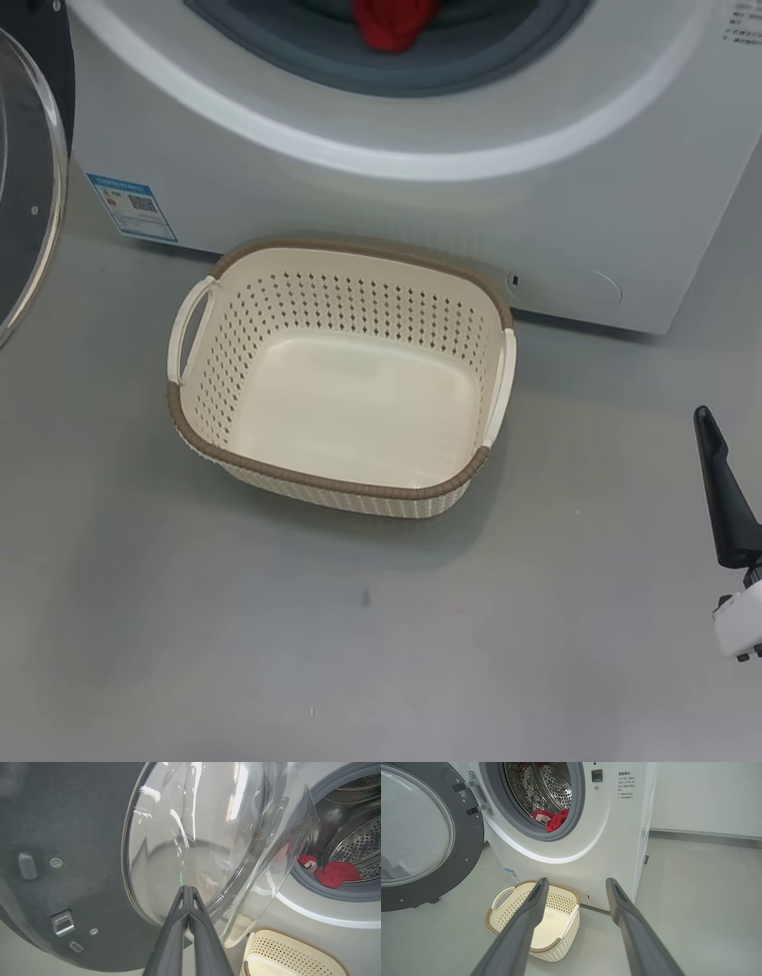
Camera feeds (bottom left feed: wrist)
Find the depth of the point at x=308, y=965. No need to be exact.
That's 0.47 m.
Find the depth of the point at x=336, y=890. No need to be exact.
That's 0.38 m.
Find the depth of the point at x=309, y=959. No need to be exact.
That's 0.47 m.
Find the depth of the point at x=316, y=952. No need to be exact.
That's 0.44 m.
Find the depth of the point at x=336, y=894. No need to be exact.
That's 0.38 m.
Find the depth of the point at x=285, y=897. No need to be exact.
That's 0.45 m.
